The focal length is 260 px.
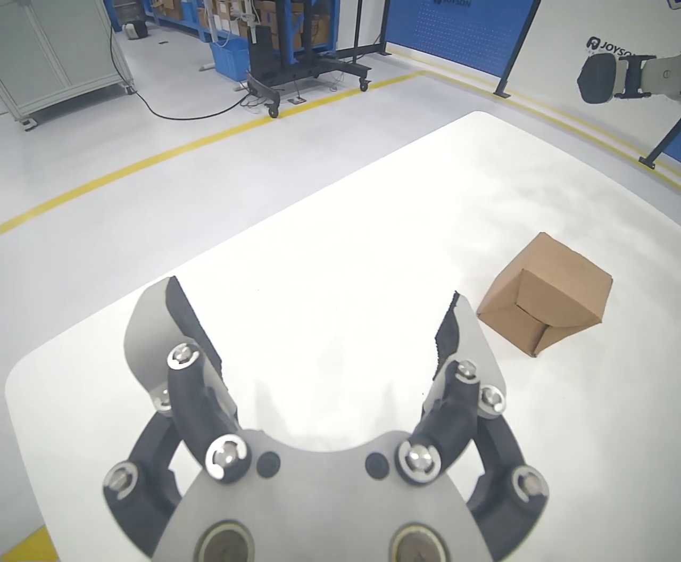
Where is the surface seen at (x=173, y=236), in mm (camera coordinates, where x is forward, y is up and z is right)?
(1144, 226, -696)

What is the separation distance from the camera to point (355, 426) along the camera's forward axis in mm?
223

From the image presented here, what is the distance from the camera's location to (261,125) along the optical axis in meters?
1.782

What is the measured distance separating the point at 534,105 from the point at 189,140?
304.9 cm

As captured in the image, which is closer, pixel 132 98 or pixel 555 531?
pixel 555 531

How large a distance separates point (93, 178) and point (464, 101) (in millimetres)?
2944

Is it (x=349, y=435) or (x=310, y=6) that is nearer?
(x=349, y=435)

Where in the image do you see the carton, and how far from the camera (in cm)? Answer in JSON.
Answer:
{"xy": [547, 296], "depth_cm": 22.6}

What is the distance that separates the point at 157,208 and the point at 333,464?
1520 mm

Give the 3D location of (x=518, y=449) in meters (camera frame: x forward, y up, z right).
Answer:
(0.073, -0.050, 0.059)

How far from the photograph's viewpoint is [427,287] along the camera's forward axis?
0.312 metres

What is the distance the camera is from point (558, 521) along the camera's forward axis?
0.189 meters

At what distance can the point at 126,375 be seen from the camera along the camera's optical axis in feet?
0.751

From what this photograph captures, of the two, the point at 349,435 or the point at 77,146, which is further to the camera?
the point at 77,146

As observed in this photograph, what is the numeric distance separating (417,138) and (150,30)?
4.884 meters

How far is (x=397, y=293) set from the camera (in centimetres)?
30.3

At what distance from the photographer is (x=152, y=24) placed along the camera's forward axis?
3829 millimetres

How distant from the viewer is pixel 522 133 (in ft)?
1.906
